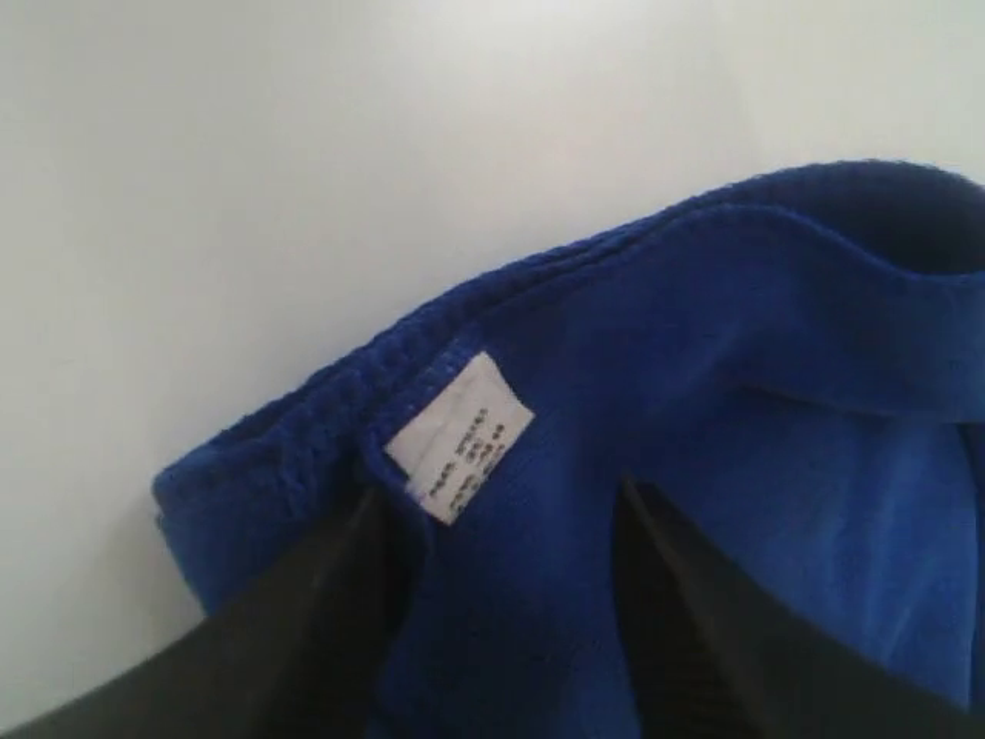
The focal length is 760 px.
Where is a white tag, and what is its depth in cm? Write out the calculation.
Position in the image: (460, 438)
Opposite edges: (408, 494), (511, 391)
Size in the image = sqrt((511 - 408)**2 + (494 - 391)**2) = 146 px
Actual size ~ 2.7 cm
Depth = focal length * actual size / size in the image = 760 * 2.7 / 146 = 14.1 cm
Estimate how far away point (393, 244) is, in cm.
15.8
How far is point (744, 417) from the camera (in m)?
0.168
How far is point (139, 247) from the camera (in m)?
0.138
